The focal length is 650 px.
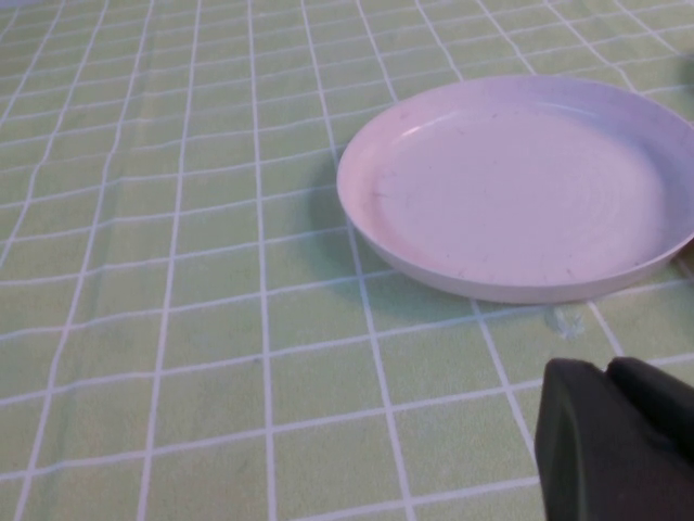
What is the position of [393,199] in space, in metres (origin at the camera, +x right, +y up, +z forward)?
(0.028, 0.039, 0.365)

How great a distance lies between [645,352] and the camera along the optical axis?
270 millimetres

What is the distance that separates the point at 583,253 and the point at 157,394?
20.7 centimetres

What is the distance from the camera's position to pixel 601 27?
0.491 metres

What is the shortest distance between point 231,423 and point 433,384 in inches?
3.34

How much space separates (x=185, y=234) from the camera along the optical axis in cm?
37.0

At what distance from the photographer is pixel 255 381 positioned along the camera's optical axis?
0.286 m

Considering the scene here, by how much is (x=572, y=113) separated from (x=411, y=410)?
231 mm

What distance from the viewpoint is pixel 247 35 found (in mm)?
570

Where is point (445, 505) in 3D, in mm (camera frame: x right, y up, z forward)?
(36, -83, 233)

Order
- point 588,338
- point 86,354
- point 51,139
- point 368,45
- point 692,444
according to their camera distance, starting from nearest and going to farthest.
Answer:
point 692,444 → point 588,338 → point 86,354 → point 51,139 → point 368,45

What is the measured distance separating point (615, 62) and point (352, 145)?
205 millimetres

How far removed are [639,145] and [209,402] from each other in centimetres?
26.9

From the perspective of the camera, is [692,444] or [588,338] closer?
[692,444]

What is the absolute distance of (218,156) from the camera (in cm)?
42.8

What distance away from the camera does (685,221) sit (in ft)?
1.024

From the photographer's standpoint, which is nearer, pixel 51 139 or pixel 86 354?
pixel 86 354

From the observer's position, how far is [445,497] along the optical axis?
0.235m

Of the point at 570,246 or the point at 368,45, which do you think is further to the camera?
the point at 368,45

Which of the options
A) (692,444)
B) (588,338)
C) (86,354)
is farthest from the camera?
(86,354)

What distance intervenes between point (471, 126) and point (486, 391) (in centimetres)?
20.0

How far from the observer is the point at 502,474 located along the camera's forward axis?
0.238 m

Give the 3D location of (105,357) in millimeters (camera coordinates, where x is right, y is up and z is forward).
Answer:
(-111, -41, 308)
